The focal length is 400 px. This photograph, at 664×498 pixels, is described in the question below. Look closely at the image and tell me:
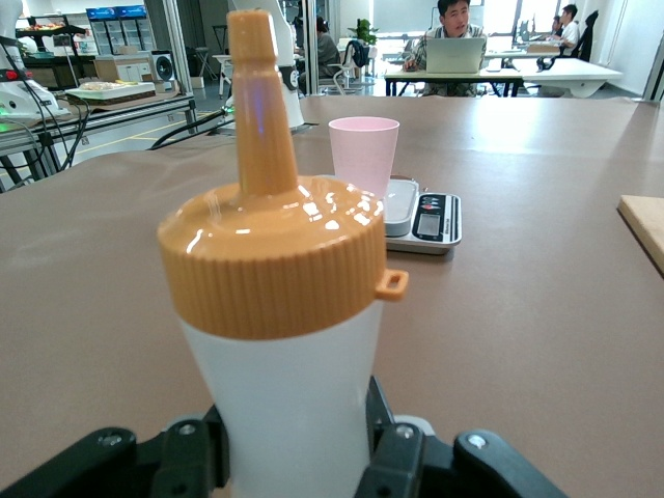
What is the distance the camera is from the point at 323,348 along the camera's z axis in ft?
0.327

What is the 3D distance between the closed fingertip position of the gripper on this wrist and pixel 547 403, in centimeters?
17.3

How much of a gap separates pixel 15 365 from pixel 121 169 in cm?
52.5

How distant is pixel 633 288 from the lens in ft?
1.183

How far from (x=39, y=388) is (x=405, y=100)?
141.1 cm

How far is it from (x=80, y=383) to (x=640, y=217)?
572 mm

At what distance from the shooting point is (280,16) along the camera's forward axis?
2.905 feet

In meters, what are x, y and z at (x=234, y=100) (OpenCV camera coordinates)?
(-0.023, -0.035, 0.092)

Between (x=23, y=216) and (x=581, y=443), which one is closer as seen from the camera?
(x=581, y=443)

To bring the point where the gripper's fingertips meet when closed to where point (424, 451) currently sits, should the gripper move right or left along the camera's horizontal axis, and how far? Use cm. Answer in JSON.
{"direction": "right", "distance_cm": 3.5}

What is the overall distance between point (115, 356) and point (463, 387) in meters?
0.252

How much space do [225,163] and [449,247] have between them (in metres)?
0.504

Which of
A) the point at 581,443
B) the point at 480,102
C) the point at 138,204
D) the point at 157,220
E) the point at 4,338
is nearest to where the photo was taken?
the point at 581,443

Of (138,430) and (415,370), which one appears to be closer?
(138,430)

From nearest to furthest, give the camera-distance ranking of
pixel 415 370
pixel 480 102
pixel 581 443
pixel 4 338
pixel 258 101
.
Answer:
pixel 258 101
pixel 581 443
pixel 415 370
pixel 4 338
pixel 480 102

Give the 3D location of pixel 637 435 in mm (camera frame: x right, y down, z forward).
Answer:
(175, 106, 230)

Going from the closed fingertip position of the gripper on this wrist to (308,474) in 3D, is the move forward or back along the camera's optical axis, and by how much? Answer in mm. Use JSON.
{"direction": "back", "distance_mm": 44}

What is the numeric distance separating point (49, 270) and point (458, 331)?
1.340 ft

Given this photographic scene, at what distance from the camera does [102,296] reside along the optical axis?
1.217 ft

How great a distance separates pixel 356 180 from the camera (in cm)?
43.7

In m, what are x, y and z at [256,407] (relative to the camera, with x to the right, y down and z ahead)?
(-0.021, 0.042, 0.107)

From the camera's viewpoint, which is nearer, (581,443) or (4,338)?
(581,443)

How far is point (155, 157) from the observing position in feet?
2.670

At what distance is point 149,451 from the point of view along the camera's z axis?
0.110 metres

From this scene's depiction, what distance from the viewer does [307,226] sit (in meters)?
0.093

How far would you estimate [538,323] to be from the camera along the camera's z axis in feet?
1.053

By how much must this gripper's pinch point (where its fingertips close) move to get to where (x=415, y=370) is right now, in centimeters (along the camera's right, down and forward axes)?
(6.7, 2.4, 11.6)
